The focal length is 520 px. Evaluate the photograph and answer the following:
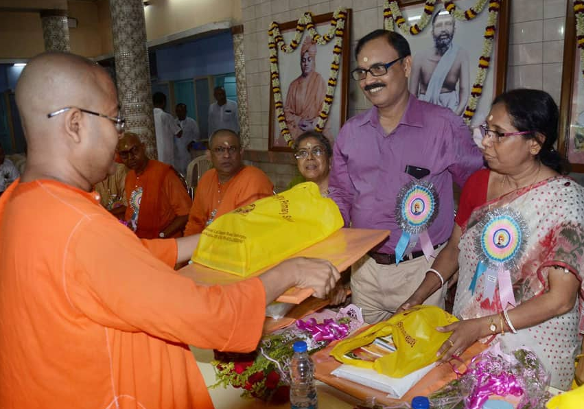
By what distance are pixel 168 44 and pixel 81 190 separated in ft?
36.2

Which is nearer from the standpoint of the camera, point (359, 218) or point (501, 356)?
point (501, 356)

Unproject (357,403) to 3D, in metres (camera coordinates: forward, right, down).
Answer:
(1.71, 0.22, 0.65)

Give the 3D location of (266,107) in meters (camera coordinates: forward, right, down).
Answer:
(6.43, -0.32, -1.20)

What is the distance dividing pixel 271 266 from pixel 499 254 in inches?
39.5

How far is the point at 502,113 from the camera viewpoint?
212 cm

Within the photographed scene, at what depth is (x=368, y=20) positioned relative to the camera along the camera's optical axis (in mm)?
5046

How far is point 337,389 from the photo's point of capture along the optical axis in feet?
5.90

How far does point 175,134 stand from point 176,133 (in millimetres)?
35

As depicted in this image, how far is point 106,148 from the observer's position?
53.7 inches

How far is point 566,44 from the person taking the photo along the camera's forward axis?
3747mm

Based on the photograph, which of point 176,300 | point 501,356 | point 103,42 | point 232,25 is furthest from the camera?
point 103,42

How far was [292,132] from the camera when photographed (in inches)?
238

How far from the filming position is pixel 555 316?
1.98 metres

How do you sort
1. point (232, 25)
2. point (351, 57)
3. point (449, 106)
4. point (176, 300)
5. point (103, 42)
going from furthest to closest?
point (103, 42) > point (232, 25) > point (351, 57) > point (449, 106) > point (176, 300)

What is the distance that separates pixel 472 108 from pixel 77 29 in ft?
40.4

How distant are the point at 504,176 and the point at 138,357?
1.70m

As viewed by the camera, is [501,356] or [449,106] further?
[449,106]

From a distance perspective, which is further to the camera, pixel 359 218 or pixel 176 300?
pixel 359 218

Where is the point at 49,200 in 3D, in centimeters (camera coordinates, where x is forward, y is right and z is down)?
(120, -57, -1)

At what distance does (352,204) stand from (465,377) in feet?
4.32

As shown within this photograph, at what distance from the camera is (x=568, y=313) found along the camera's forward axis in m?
2.02

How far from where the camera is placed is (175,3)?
416 inches
